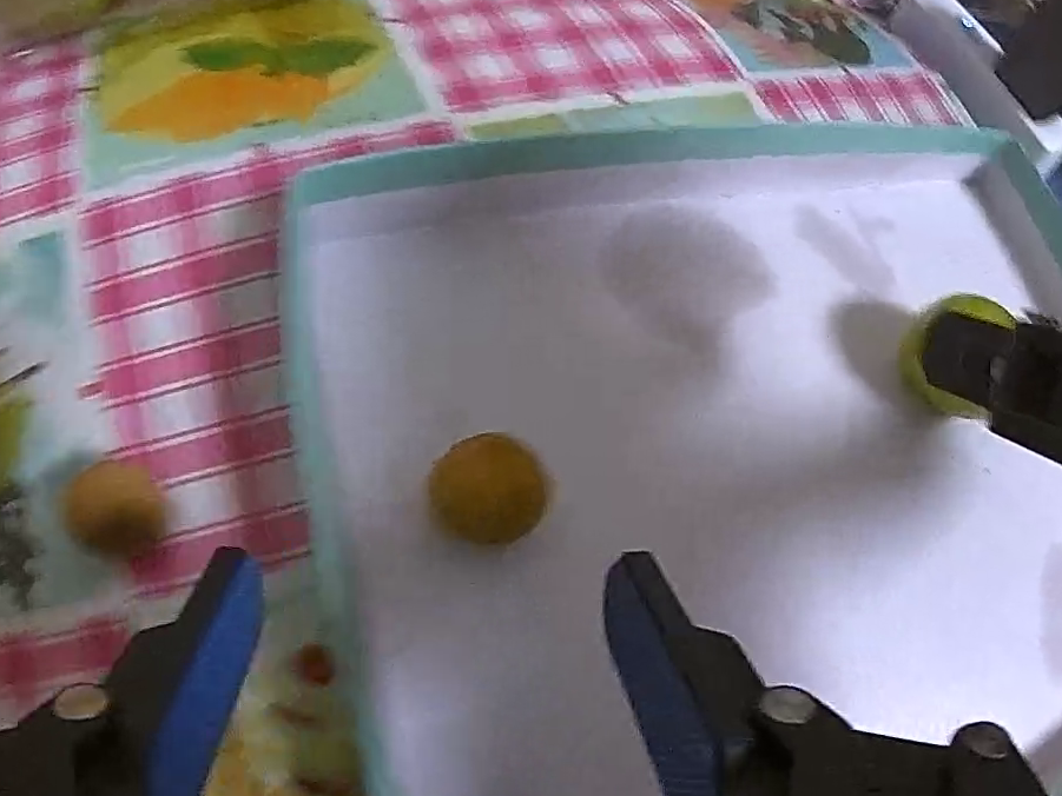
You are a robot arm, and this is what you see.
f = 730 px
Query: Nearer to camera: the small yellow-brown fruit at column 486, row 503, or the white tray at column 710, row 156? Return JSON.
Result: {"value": "small yellow-brown fruit"}
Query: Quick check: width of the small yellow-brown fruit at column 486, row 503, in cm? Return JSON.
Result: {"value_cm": 2.8}
